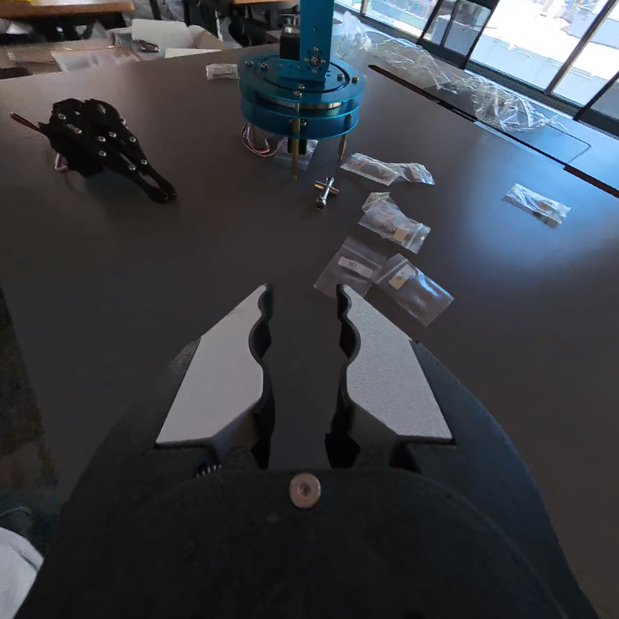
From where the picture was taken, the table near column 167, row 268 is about 206 mm away.
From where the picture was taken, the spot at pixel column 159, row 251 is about 214 mm away.
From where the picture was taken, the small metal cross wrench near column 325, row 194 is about 260 mm away.
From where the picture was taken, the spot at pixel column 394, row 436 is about 63 mm away.
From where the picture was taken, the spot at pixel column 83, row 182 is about 249 mm away.
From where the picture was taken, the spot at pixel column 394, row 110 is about 393 mm away.
